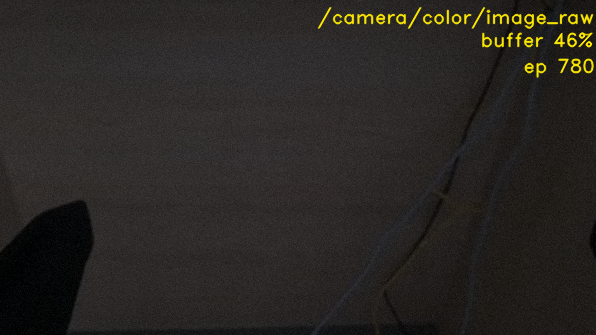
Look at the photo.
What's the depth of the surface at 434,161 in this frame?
104.1 cm

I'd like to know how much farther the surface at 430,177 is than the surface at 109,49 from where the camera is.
17.4 cm

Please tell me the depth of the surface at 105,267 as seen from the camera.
114.0 cm

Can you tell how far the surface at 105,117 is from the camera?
95.2 cm

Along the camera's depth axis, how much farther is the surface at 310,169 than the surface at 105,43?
15.3 cm

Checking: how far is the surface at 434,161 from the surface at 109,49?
49.3 cm

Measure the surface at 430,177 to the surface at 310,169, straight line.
18.9 cm

